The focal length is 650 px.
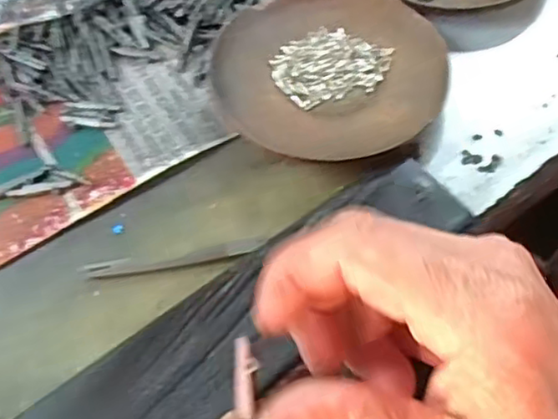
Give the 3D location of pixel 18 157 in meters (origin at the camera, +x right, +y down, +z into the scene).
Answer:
(-0.127, -0.026, 0.335)

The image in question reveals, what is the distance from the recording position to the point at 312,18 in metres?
0.342

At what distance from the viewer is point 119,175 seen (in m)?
0.317

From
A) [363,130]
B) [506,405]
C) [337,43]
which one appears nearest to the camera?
[506,405]

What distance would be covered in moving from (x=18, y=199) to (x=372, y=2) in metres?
0.203

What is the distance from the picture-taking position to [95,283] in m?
0.294

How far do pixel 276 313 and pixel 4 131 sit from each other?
22.4 cm

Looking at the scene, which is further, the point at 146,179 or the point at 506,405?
the point at 146,179

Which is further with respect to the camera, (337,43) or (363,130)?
(337,43)

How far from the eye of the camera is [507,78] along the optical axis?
1.059ft

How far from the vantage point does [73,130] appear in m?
0.336

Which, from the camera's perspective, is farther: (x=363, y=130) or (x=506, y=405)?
(x=363, y=130)

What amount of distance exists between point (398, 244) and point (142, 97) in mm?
217

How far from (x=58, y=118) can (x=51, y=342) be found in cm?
11.7

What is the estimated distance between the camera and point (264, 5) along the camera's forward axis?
345 mm

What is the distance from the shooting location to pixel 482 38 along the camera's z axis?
0.336 m

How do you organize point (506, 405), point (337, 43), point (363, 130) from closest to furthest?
point (506, 405)
point (363, 130)
point (337, 43)

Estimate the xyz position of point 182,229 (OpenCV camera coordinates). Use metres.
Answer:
(-0.042, 0.009, 0.302)

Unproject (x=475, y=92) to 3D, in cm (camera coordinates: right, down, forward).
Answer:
(10.1, -6.0, 32.1)

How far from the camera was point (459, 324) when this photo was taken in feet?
0.495

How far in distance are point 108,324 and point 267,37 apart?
161 millimetres

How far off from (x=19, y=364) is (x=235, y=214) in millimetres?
108

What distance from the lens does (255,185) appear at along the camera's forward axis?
30.9 centimetres
